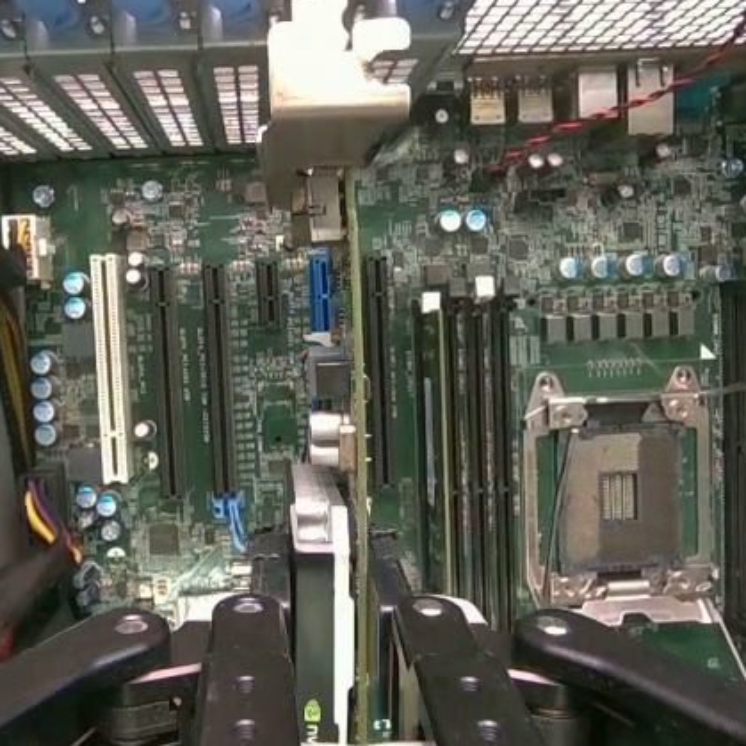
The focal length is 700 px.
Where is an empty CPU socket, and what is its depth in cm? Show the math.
Location: (620, 495)
Edges: (615, 393), (623, 592)
Apparent size = sqrt((623 - 615)**2 + (592 - 393)**2) = 199 px
Actual size ~ 8.1 cm
Depth = focal length * actual size / apparent size = 700 * 8.1 / 199 = 28.5 cm
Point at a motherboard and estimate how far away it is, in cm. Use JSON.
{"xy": [232, 353], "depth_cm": 27.3}
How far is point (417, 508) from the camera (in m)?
0.277
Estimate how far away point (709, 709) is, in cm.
8.0
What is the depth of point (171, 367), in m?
0.270
